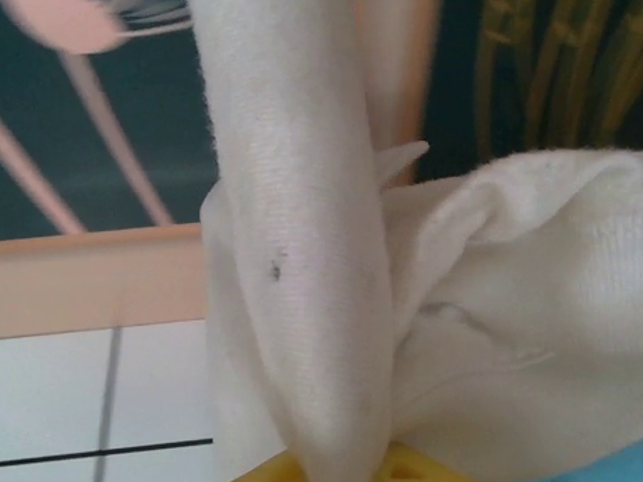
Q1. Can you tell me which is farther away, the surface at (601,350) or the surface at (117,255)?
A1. It would be the surface at (117,255).

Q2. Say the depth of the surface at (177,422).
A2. Approximately 14.9 inches.

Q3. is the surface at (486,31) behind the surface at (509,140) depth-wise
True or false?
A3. false

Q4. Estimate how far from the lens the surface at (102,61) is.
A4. That's 10.0 inches.

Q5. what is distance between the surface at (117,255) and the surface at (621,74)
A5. roughly 12.3 inches

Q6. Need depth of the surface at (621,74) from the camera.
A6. It's about 11.3 inches away.

